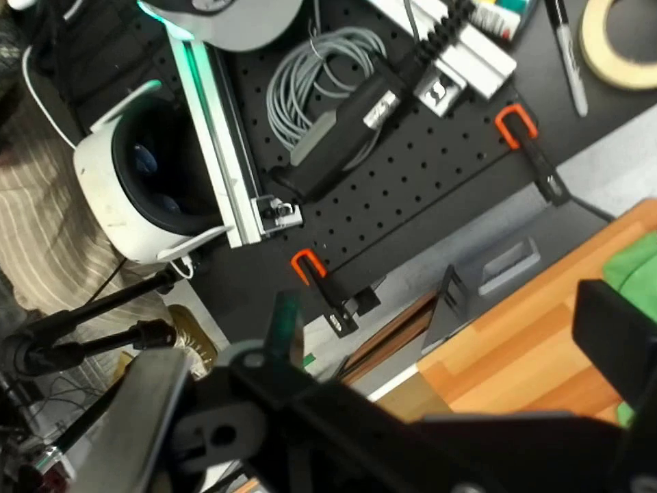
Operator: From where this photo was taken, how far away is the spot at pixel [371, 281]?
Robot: 21.5 inches.
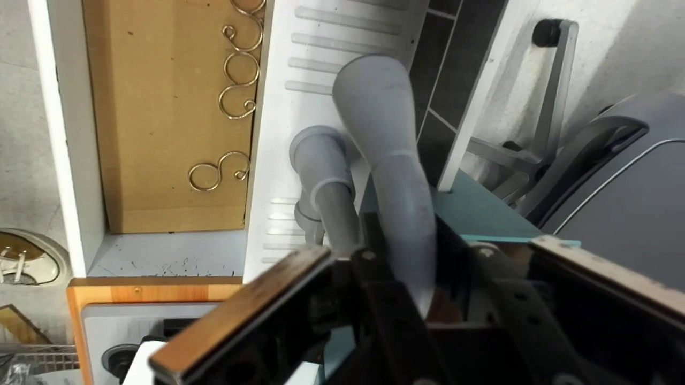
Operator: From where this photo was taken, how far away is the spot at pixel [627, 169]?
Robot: 21.6 inches.
